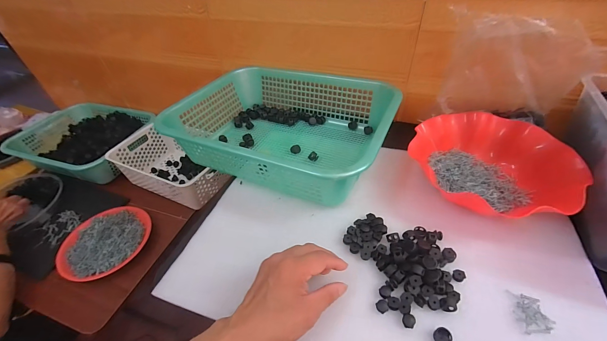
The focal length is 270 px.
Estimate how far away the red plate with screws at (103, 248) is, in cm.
64.1
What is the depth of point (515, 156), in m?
0.403
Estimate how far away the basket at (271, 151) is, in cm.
51.6
